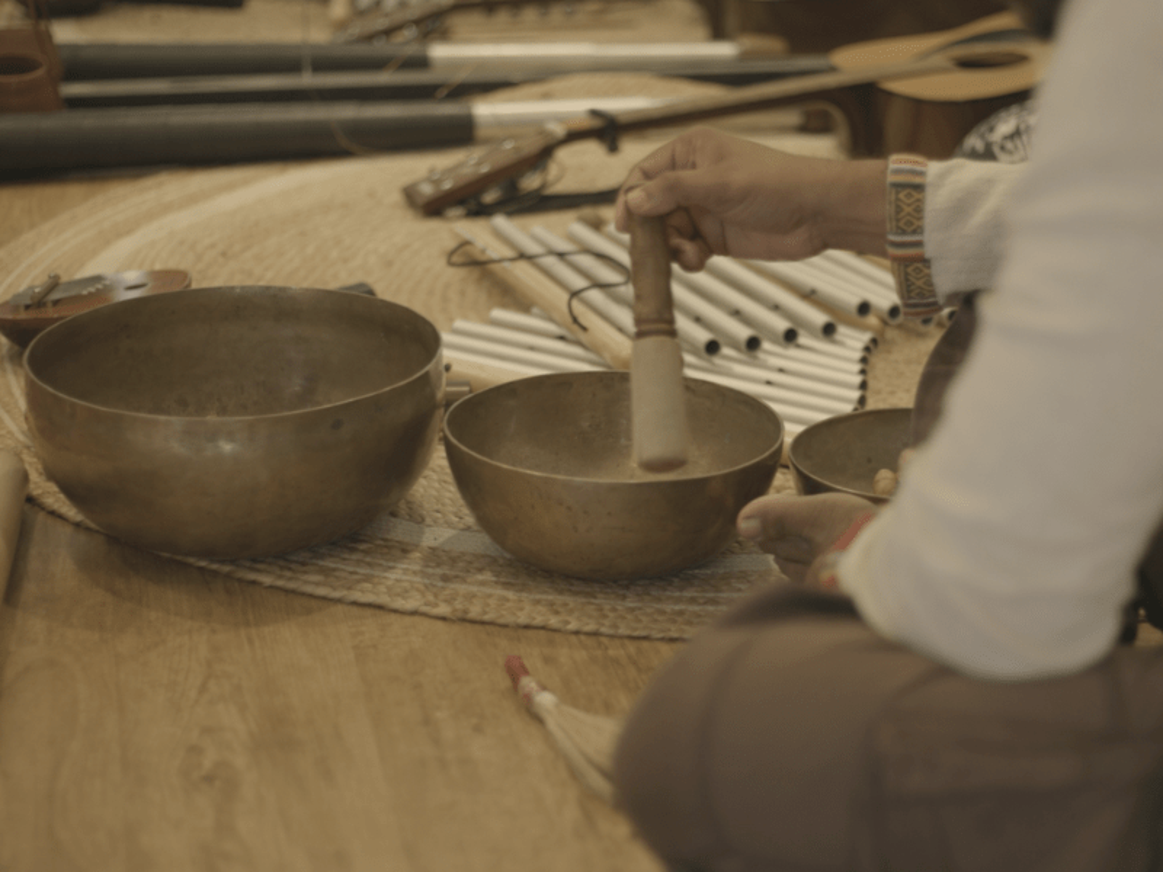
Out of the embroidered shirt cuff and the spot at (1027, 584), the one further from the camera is the embroidered shirt cuff.
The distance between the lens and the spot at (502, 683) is forty-six inches.
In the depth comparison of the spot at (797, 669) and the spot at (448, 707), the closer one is the spot at (797, 669).
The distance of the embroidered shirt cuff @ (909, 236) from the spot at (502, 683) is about sixteen inches.
